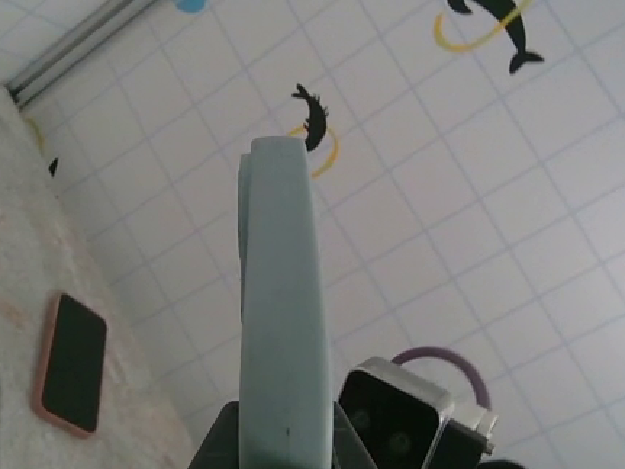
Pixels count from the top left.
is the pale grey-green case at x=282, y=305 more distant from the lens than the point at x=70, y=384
No.
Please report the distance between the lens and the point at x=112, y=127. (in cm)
~76.5 cm.
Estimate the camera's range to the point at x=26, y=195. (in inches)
~25.3 in.
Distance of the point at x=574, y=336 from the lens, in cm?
~66.8 cm.
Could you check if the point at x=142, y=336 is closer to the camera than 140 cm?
Yes.
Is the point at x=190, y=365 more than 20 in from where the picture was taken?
Yes.
